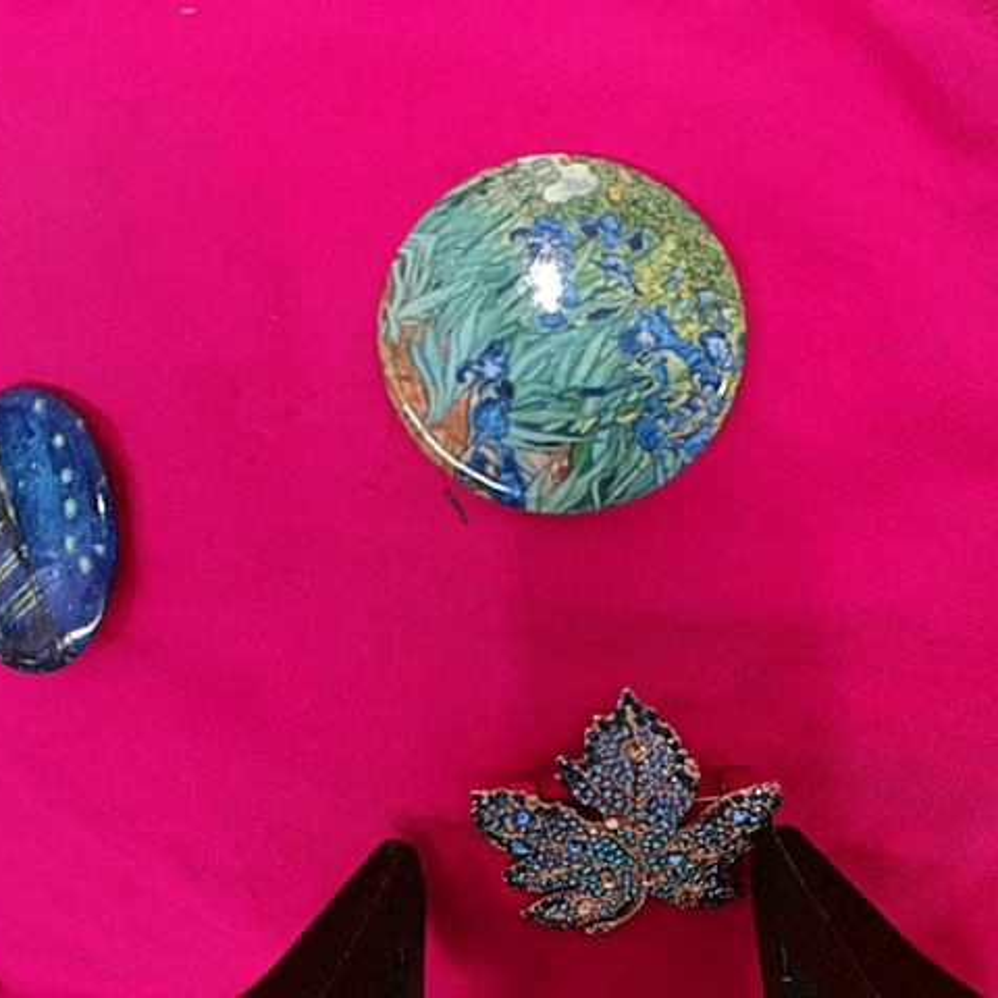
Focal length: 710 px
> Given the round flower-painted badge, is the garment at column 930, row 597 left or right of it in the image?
Right.
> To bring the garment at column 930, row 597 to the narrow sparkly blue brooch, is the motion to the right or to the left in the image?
Left.
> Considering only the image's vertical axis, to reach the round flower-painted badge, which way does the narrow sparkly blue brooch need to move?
Up.
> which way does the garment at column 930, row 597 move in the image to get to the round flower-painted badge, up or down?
Up.
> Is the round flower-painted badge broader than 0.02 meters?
Yes.
